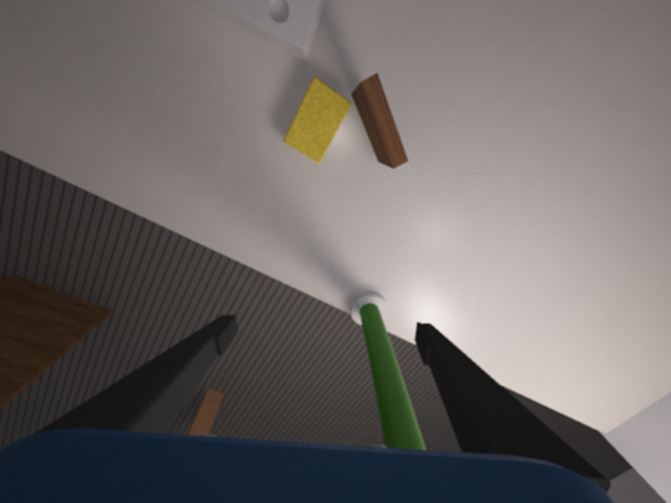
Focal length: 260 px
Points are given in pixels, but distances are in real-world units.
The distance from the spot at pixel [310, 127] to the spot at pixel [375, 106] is 4.9 inches.
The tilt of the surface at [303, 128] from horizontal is 0 degrees.
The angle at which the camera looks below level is 65 degrees.
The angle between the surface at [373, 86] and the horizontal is 0 degrees.
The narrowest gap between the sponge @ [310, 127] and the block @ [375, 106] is 0.3 inches.
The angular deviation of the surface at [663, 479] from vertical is 0 degrees.
